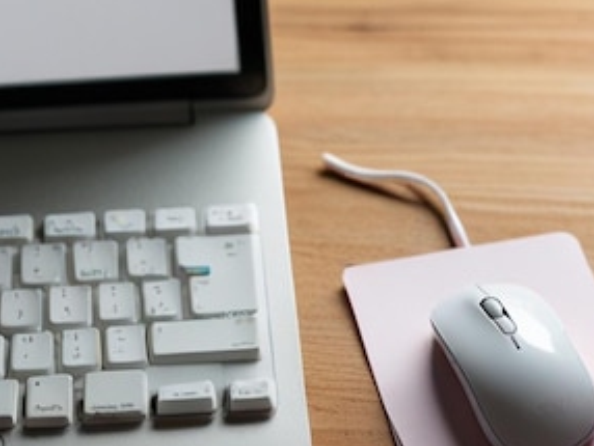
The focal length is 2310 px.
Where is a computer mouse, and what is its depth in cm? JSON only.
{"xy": [518, 370], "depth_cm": 95.5}
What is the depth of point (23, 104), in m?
1.058
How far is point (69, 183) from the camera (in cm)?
105.2
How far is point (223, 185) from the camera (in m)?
1.054
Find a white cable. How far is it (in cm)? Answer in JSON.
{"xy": [406, 179], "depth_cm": 109.0}
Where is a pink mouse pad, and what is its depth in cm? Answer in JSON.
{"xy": [449, 428], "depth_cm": 98.2}
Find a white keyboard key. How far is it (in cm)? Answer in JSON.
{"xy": [204, 341], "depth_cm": 97.8}
